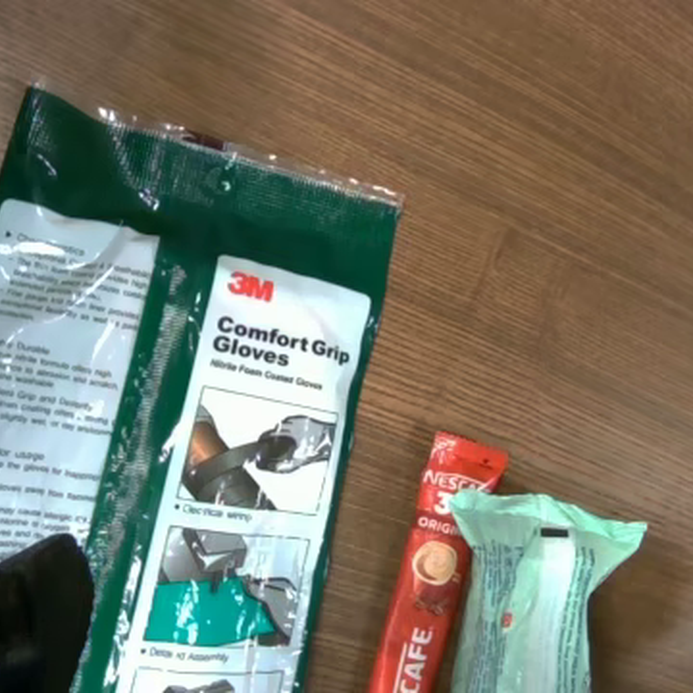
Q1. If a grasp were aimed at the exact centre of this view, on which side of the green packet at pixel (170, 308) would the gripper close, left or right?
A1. right

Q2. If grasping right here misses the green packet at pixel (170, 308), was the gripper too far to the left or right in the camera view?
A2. right

